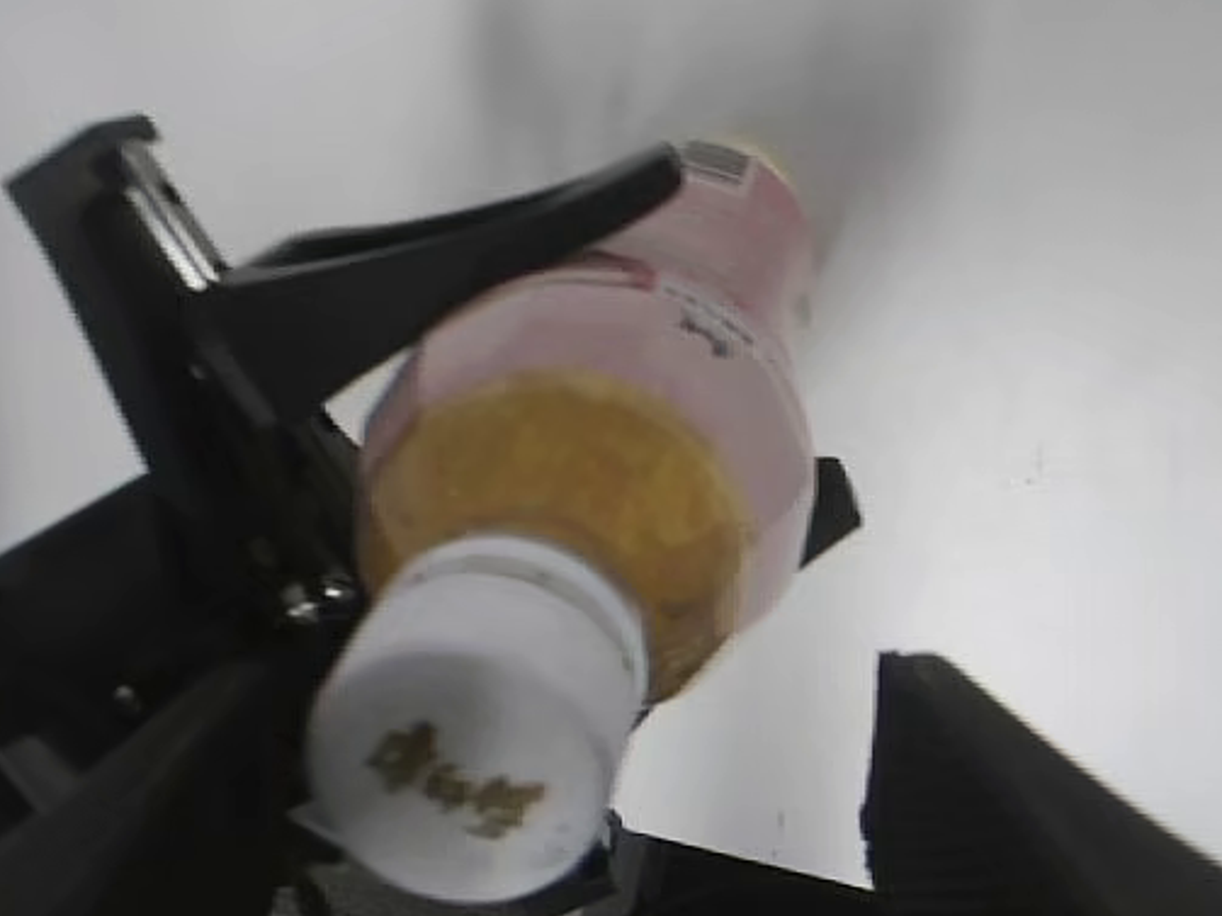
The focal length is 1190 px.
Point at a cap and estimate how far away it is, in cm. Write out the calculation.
Location: (472, 717)
Endpoints: (416, 892), (532, 539)
Size in the image = √((532 − 416)² + (892 − 539)²) = 372 px
Physical size ≈ 3.9 cm
Distance = focal length × physical size / size in the image = 1190 × 3.9 / 372 = 12.5 cm
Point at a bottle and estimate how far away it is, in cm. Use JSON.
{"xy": [591, 460], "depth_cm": 14.9}
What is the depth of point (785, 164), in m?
0.314
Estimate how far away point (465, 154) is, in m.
0.335
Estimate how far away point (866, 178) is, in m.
0.310
